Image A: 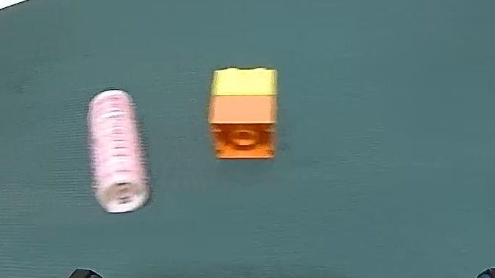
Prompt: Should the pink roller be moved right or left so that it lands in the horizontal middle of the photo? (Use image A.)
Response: right

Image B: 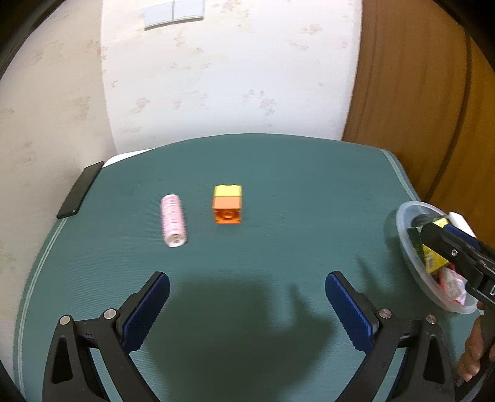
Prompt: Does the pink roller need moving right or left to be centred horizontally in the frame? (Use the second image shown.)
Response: right

